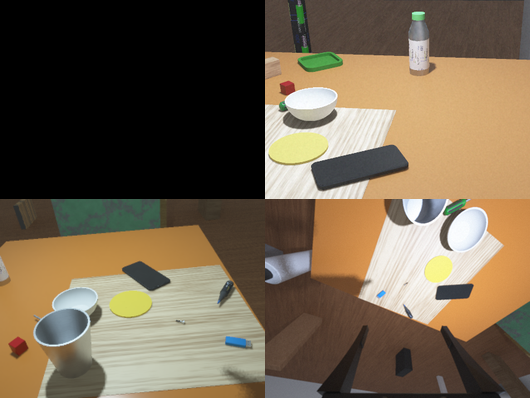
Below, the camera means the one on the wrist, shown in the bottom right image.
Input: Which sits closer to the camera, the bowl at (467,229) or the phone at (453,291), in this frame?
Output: the bowl
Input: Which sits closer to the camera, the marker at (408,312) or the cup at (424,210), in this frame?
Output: the cup
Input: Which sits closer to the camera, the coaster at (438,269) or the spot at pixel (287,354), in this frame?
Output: the coaster at (438,269)
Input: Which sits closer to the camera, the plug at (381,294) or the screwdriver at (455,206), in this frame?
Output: the screwdriver
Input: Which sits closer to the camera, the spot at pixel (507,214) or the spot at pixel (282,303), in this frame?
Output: the spot at pixel (507,214)
